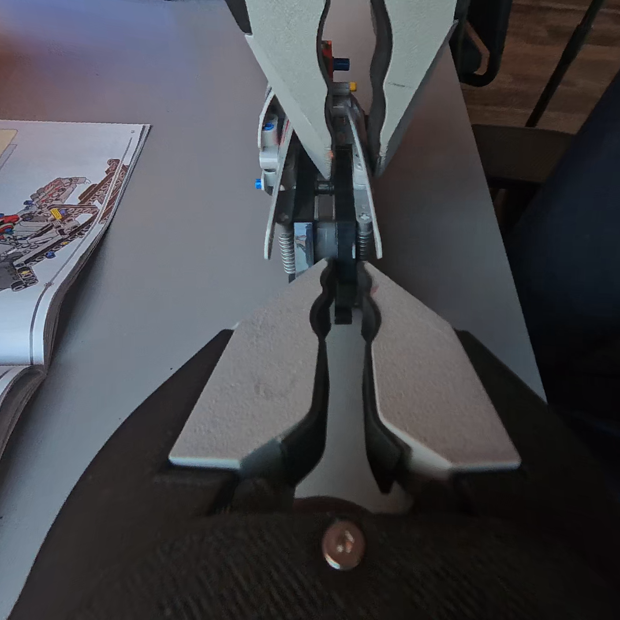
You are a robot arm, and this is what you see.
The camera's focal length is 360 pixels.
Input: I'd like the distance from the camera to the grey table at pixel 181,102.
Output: 295 millimetres
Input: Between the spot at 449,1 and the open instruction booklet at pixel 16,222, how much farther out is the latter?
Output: 128 millimetres
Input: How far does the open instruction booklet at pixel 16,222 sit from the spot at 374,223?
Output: 221 millimetres
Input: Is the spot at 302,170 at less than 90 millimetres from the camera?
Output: No
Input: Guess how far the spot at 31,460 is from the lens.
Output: 165 millimetres
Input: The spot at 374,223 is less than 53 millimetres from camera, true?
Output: No
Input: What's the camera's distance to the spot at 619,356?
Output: 144 millimetres
